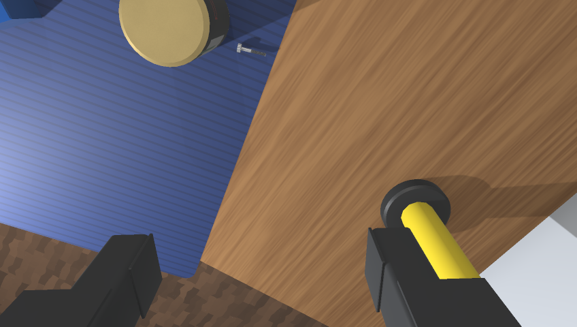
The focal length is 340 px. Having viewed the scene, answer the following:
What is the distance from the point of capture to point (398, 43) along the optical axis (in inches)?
15.28

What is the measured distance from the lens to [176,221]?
0.489 meters

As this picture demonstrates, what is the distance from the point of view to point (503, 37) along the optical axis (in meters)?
0.385

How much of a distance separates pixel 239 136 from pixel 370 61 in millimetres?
183

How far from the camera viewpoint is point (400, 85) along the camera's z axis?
40.8cm

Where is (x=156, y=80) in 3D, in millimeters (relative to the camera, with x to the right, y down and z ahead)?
(-157, -98, 407)

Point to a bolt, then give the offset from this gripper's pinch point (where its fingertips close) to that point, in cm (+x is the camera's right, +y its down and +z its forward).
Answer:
(248,50), offset (-3.5, -16.0, 26.3)

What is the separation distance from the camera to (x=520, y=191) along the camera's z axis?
466 mm

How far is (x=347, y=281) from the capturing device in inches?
21.01

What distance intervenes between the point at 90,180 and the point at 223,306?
121.6 cm

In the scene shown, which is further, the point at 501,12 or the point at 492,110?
the point at 492,110

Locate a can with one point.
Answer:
(173, 28)

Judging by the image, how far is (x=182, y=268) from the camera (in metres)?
0.526

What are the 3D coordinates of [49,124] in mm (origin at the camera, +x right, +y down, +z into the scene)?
(-301, -49, 431)

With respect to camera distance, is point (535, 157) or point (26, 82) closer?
point (26, 82)

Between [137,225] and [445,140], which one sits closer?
[445,140]

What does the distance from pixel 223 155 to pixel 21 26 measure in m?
0.265

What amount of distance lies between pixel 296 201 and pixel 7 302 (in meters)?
1.725

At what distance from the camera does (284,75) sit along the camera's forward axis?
1.325ft
